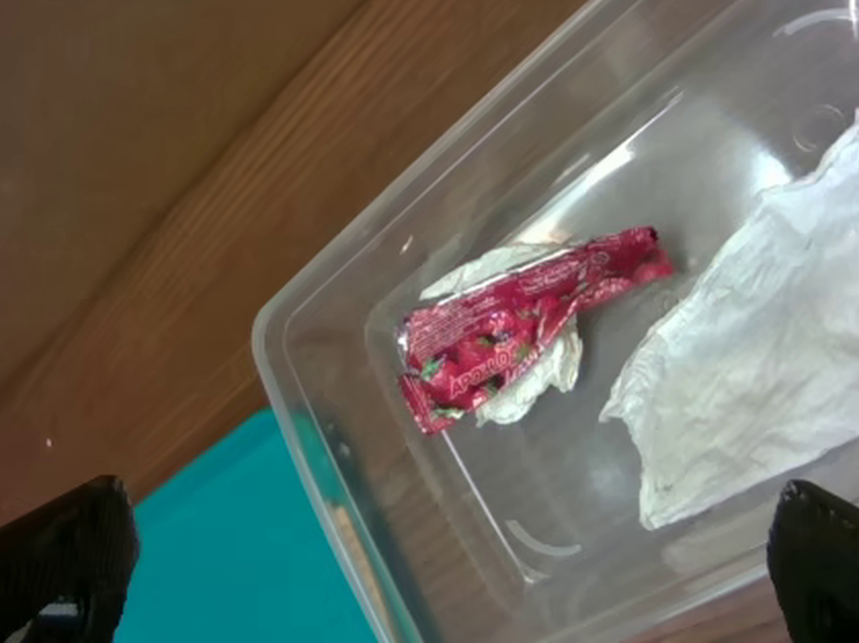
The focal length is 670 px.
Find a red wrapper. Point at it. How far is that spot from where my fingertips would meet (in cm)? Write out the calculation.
Where the fingertips would meet: pixel (447, 515), depth ≈ 9.5 cm
Red wrapper: pixel (476, 336), depth ≈ 31.5 cm
Forward = object depth - fingertip depth = 31.5 - 9.5 = 22.0 cm
Right of the fingertips ≈ 1.3 cm
Down from the fingertips ≈ -0.4 cm
Total distance = sqrt(forward^2 + right^2 + down^2) = sqrt(22.0^2 + 1.3^2 + (-0.4)^2) = 22.0 cm
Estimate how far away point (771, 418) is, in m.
0.267
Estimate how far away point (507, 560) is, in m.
0.350
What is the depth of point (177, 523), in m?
0.486
